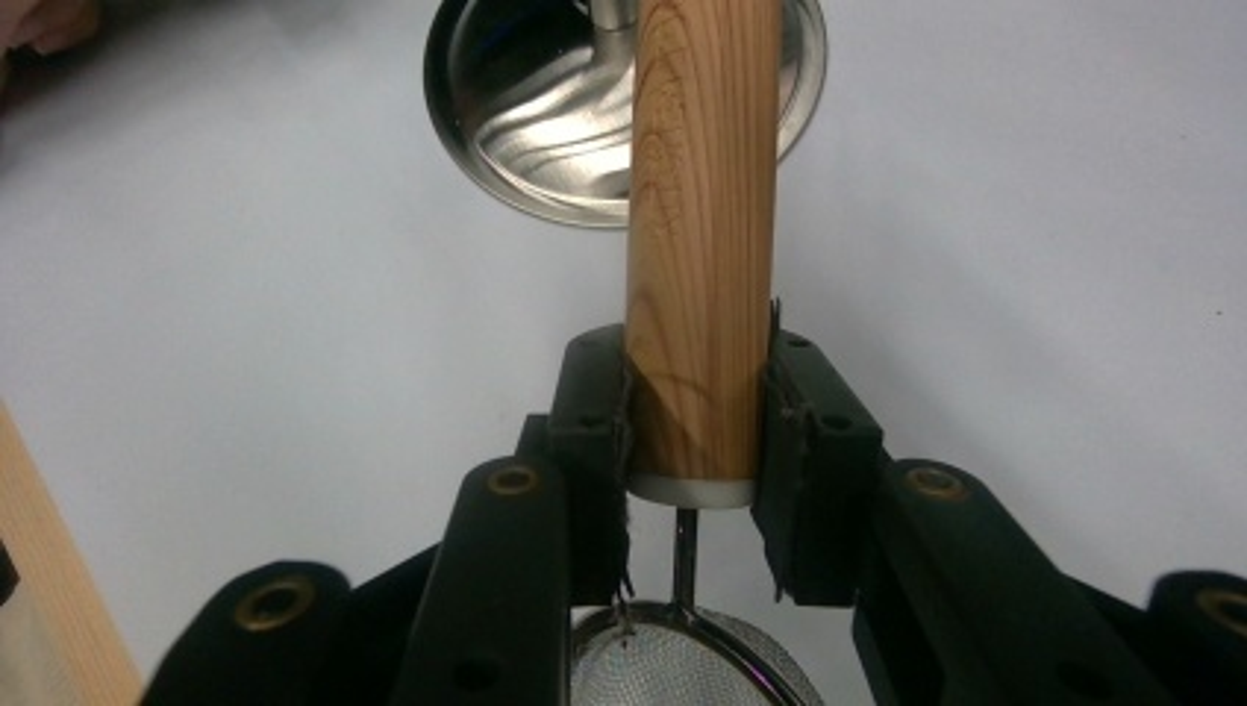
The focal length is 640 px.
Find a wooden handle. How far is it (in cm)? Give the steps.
Pixel: (707, 39)
Edge pixels: (631, 249), (769, 254)
Size in pixels = √((769 - 631)² + (254 - 249)²) = 138 px
Physical size ≈ 2.0 cm
Depth = focal length · physical size / size in pixels = 640 · 2.0 / 138 = 9.3 cm
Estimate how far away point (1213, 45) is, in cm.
22.0
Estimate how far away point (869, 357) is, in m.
0.199
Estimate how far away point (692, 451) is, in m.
0.090
